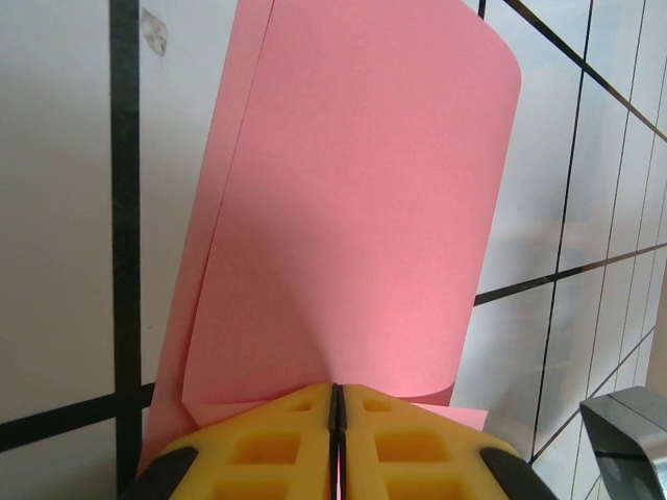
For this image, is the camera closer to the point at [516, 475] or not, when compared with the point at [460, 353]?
Yep

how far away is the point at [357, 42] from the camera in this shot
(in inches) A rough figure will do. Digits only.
3

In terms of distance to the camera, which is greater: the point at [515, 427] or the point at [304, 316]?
point at [515, 427]

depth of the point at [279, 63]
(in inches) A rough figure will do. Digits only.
3

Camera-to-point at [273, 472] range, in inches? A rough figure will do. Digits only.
2

